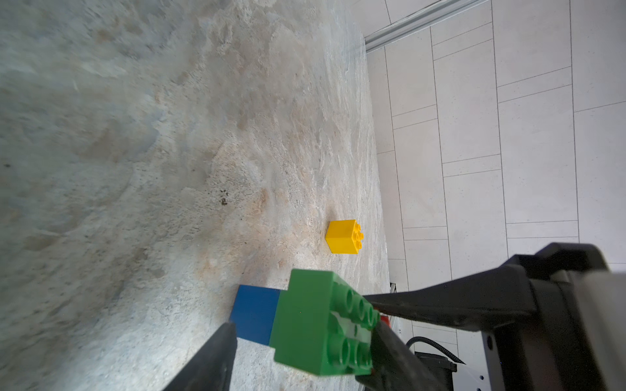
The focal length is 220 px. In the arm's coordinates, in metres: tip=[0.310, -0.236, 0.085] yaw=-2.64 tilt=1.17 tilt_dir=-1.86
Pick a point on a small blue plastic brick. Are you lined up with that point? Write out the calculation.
Small blue plastic brick: at (255, 315)
Going straight down, the gripper lands at: (303, 329)
Gap right in the image ≈ 0.023 m (as if seen from straight overhead; perspective puts the point's pixel left of the landing spot)
Gap up in the image ≈ -0.004 m
Image right, in the arm's axes = (cos(yaw), sin(yaw)) = (cos(-2.64), sin(-2.64)) = (-0.877, -0.481)
Image up, in the arm's axes = (-sin(yaw), cos(yaw)) = (0.481, -0.877)
Move = gap right × image right + gap up × image up = 0.023 × (-0.877, -0.481) + (-0.004) × (0.481, -0.877) = (-0.022, -0.008) m
Target = tip + move = (0.310, -0.236) + (-0.022, -0.008) = (0.288, -0.244) m
Length of the move = √((-0.022)² + (-0.008)²) = 0.023 m
Lined up (within 0.02 m)? 0.023 ≥ 0.02, so no
